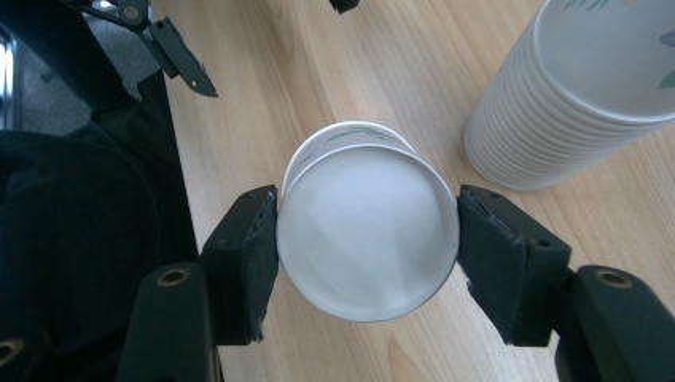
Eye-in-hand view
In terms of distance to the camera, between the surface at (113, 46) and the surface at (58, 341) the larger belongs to the surface at (113, 46).
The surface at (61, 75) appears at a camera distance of 43.9 cm.
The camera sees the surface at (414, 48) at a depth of 26.2 cm.
